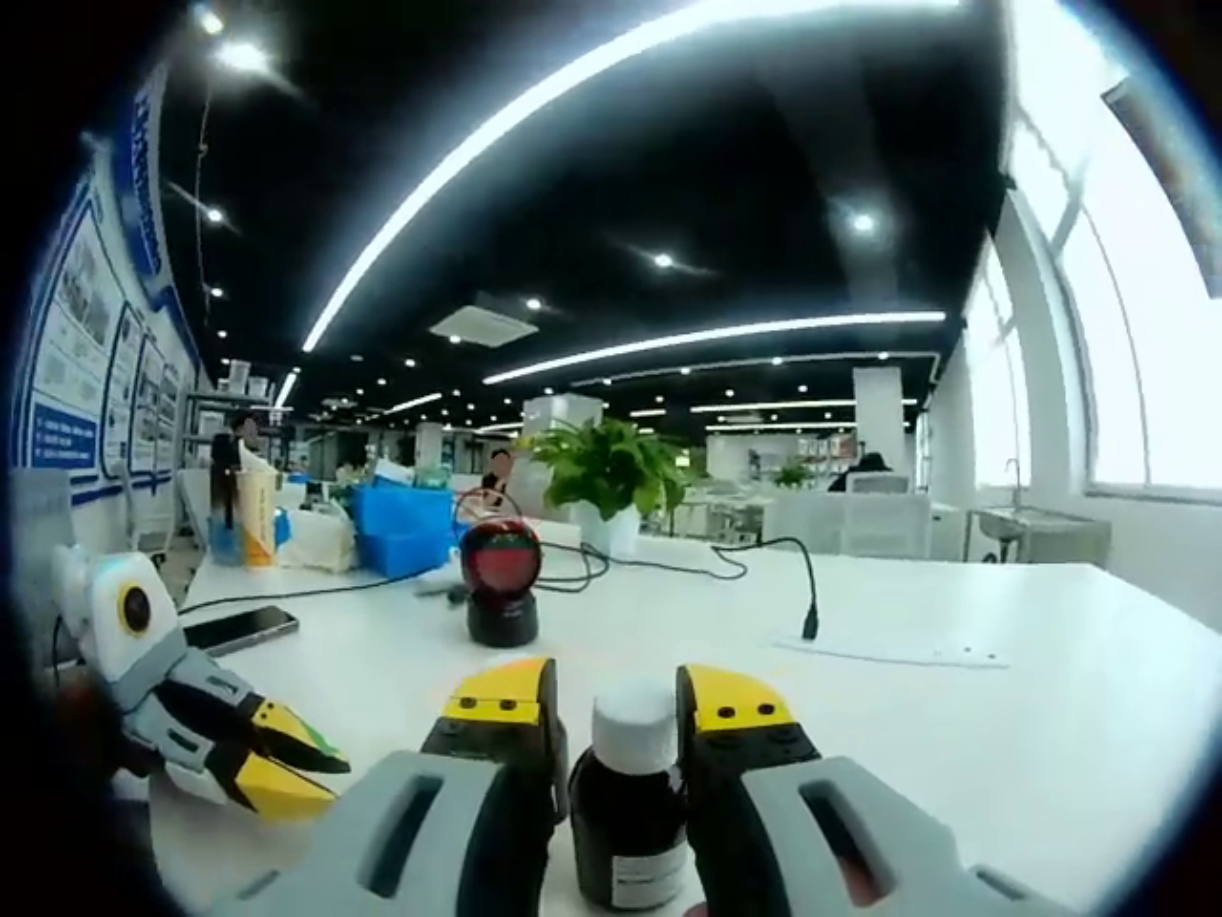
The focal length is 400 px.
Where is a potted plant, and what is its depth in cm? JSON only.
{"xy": [613, 472], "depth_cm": 83.3}
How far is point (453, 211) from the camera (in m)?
2.366
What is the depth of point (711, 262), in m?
3.039
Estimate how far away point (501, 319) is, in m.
3.872
